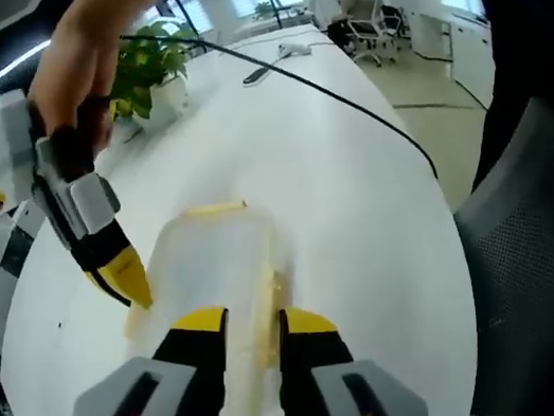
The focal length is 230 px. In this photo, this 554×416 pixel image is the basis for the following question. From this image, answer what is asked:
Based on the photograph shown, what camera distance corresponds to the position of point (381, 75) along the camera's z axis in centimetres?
223.3

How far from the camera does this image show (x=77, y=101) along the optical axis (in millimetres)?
86

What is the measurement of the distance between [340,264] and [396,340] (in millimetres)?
91

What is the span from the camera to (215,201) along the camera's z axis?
0.295m

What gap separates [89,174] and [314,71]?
56.6 cm

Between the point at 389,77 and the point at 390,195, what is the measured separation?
2.805m

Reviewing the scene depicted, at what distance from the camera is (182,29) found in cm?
42.7

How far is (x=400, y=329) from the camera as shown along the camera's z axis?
5.75 inches

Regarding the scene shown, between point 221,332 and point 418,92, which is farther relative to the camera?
point 418,92

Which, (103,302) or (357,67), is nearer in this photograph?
(103,302)

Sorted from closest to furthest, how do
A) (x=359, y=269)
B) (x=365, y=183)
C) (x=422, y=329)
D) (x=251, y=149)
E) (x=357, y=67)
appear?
(x=422, y=329)
(x=359, y=269)
(x=365, y=183)
(x=251, y=149)
(x=357, y=67)

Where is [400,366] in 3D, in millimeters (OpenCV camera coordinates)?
(105, 127, 126)

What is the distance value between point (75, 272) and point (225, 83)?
671mm

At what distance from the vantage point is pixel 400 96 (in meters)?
1.868

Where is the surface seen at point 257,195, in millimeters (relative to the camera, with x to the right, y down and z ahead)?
(-24, -16, 280)

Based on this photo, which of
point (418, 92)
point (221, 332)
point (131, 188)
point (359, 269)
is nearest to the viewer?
point (221, 332)

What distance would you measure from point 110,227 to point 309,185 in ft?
0.706

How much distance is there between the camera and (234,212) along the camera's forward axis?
18.4 cm

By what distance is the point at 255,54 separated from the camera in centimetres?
80.9

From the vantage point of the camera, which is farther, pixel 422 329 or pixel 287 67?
pixel 287 67

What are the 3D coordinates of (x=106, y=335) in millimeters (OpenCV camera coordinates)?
(-225, 176, 200)

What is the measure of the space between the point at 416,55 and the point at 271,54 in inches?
138.22

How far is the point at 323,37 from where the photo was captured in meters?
0.773
